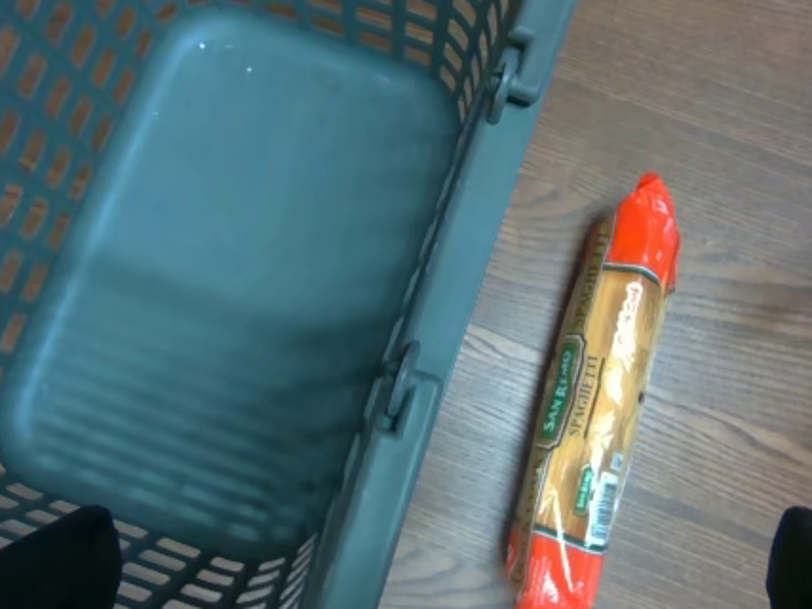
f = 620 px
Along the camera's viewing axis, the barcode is 0.391m out.
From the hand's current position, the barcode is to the right.
